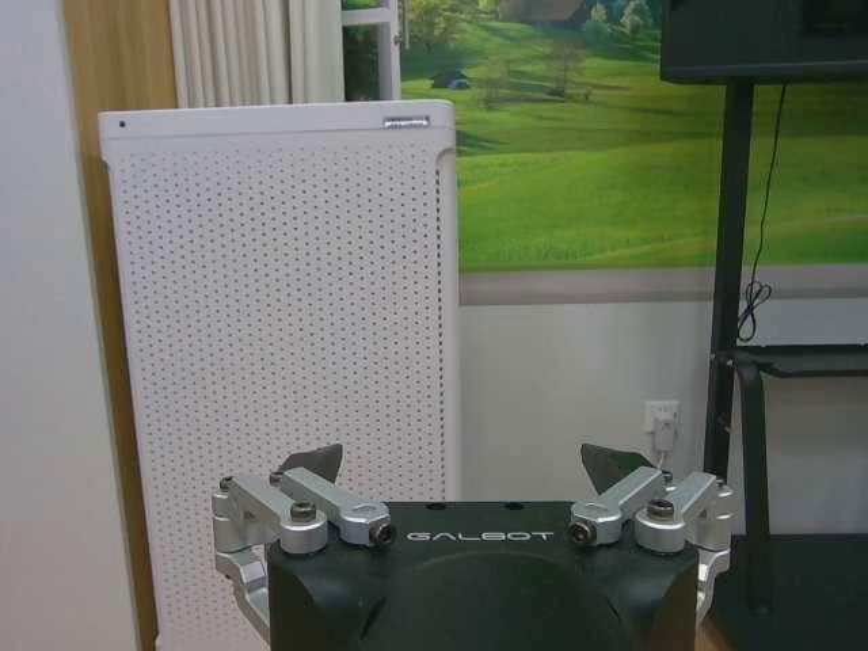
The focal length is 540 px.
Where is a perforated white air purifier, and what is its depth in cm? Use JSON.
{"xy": [285, 233], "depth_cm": 82.6}
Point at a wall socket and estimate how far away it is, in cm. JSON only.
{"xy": [655, 407], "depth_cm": 135.7}
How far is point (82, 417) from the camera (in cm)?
92.3
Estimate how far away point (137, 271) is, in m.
0.849
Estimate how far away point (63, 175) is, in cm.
85.5
